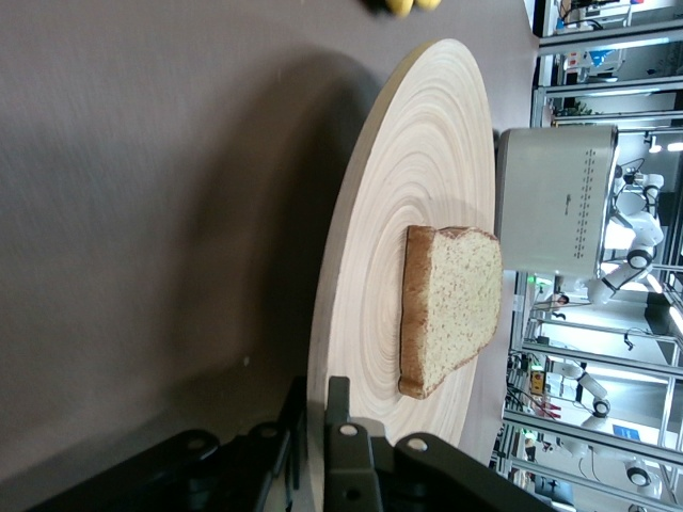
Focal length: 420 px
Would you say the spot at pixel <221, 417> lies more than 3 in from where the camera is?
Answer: Yep
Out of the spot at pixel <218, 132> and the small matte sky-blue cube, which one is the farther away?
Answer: I'd need a view that shows the small matte sky-blue cube, and this one doesn't.
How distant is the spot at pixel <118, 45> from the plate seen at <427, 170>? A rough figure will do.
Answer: 7 in
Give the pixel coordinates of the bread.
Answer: <455, 305>
